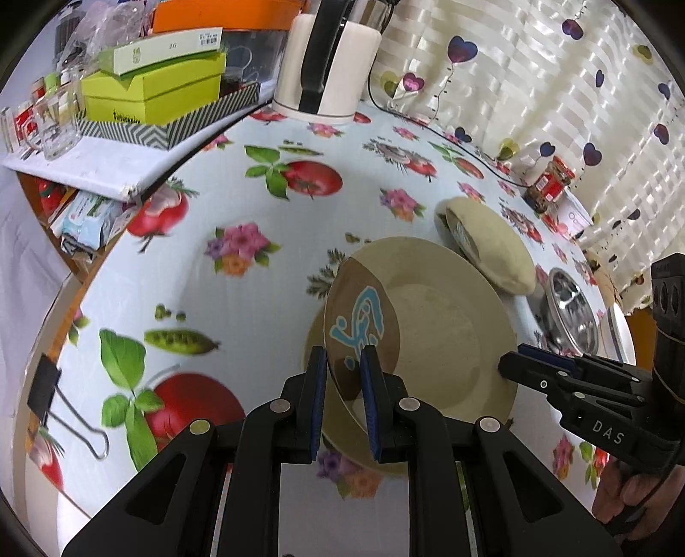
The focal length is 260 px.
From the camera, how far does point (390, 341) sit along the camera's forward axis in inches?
5.99

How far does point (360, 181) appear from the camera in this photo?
0.932ft

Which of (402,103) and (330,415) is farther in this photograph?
(402,103)

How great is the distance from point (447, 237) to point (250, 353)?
0.765 feet

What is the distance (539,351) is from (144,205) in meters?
0.352

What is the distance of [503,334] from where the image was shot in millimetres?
170

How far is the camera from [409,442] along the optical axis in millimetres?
64

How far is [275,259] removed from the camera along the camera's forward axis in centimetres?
19.8

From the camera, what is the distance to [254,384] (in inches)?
5.80

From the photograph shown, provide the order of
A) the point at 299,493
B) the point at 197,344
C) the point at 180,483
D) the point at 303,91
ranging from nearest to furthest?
the point at 180,483 < the point at 299,493 < the point at 197,344 < the point at 303,91

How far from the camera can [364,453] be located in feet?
0.431

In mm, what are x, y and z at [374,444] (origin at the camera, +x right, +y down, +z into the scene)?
(10, 47, 68)

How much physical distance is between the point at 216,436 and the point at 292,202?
21.2cm

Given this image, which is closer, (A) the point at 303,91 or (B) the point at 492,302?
(B) the point at 492,302

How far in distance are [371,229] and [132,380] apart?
23.3 cm

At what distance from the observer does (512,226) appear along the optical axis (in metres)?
0.354

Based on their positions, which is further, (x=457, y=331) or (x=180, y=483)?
(x=457, y=331)

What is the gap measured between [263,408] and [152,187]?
29.3cm

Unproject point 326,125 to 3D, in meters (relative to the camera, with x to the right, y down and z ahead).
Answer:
(-0.022, -0.251, 0.353)

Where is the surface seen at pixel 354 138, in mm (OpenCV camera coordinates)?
(21, -223, 349)

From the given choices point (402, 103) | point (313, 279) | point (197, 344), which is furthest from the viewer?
point (402, 103)

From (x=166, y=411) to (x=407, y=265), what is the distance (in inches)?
7.25

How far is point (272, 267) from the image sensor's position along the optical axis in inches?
7.63
